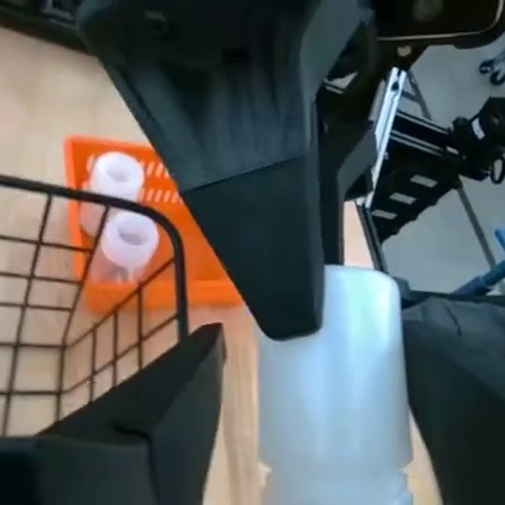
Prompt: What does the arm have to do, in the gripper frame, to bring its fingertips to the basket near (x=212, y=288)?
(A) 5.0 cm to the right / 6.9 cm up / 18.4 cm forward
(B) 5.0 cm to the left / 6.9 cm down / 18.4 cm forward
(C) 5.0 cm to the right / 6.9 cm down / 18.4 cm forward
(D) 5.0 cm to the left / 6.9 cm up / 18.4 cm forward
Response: B

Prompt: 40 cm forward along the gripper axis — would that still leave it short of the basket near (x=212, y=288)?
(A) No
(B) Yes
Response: A

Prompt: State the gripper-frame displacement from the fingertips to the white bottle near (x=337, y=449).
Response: 0.4 cm to the right / 1.3 cm down / 2.4 cm back

